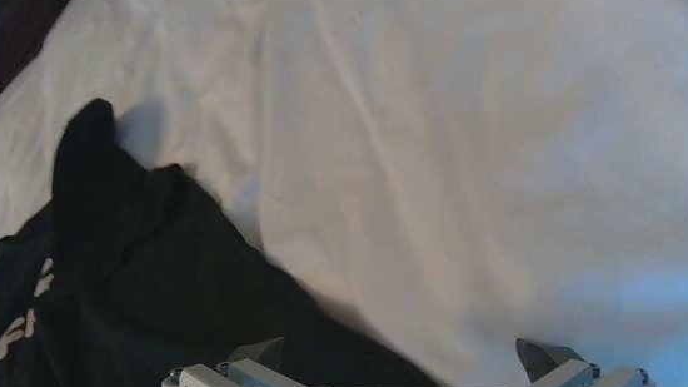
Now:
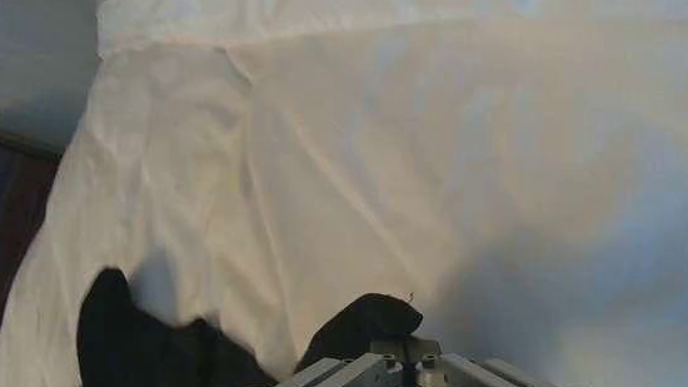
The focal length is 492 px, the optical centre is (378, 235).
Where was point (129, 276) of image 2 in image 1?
[118, 116]
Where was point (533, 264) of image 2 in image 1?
[482, 169]
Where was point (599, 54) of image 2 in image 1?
[595, 5]
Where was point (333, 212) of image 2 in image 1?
[328, 94]
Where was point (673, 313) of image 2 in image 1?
[575, 224]
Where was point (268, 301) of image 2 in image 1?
[246, 160]
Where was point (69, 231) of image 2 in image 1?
[65, 65]
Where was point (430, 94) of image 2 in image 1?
[447, 10]
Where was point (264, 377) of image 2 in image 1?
[224, 223]
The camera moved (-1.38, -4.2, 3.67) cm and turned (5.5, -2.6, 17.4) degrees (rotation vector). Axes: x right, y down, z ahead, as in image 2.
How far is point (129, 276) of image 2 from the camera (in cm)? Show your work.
Match in image 1: (118, 116)
Lens distortion: small
Corrected for the turn = (118, 116) rotated by (-5.5, 2.6, -17.4) degrees = (132, 243)
Disparity in y = 243 - 276 = -33 px
Pixels from centre = 243 - 235 = 8 px
Depth = (focal length * move down - pixels from centre * move ahead) / disparity = (492 * (-4.2) - 8 * 3.67) / (-33) = (-2066.4 - 29.36) / (-33) = -2095.76 / (-33) = 63.5 cm
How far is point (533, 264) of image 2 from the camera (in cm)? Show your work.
Match in image 1: (482, 169)
Lens distortion: small
Corrected for the turn = (482, 169) rotated by (-5.5, 2.6, -17.4) degrees = (486, 184)
Disparity in y = 184 - 264 = -80 px
Pixels from centre = 184 - 235 = -51 px
Depth = (focal length * move down - pixels from centre * move ahead) / disparity = (492 * (-4.2) - (-51) * 3.67) / (-80) = (-2066.4 - (-187.17)) / (-80) = -1879.23 / (-80) = 23.5 cm
